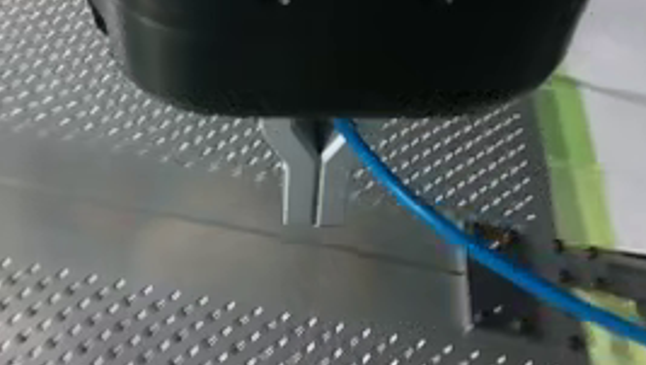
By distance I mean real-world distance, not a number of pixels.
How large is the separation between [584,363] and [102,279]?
1.168ft

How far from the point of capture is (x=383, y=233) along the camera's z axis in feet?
1.950

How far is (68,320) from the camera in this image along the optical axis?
0.486 meters

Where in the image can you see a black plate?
(502, 281)

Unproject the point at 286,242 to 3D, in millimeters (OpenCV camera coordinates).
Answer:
(-28, 47, 567)

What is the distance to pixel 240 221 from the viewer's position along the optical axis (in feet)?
1.868

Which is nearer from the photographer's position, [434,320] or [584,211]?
[434,320]

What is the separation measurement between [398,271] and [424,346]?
63 mm

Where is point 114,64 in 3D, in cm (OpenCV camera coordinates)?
(-18.5, -10.6, 64.2)

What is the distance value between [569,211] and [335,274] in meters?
0.229

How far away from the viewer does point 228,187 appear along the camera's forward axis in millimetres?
586

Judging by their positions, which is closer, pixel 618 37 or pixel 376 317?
pixel 376 317

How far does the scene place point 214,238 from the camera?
1.818 ft

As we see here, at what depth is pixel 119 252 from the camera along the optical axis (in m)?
0.527

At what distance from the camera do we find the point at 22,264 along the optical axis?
1.651 feet

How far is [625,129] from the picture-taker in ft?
2.444

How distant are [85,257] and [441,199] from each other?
0.969 ft

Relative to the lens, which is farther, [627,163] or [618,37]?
[618,37]
